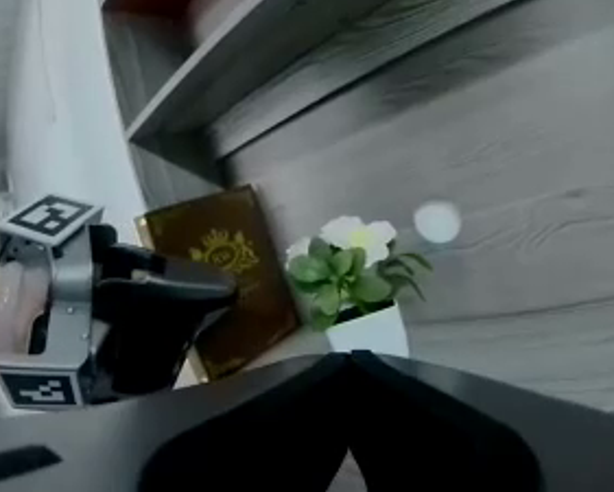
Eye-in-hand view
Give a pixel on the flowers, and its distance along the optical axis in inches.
(355, 274), 11 inches
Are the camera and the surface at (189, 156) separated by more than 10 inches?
Yes
